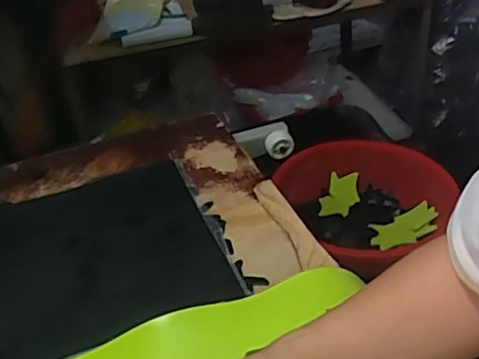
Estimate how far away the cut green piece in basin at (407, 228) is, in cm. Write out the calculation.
Opposite edges: (370, 242), (438, 213)
Actual span ≈ 16.5 cm
Span in the image = √((438 − 370)² + (242 − 213)²) = 74 px
Focal length ≈ 560 px
Distance = focal length × actual span / span in the image = 560 × 16.5 / 74 = 124.9 cm
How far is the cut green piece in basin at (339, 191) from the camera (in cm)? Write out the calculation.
Opposite edges: (334, 171), (334, 215)
Actual span ≈ 10.5 cm
Span in the image = 215 − 171 = 44 px
Distance = focal length × actual span / span in the image = 560 × 10.5 / 44 = 133.6 cm
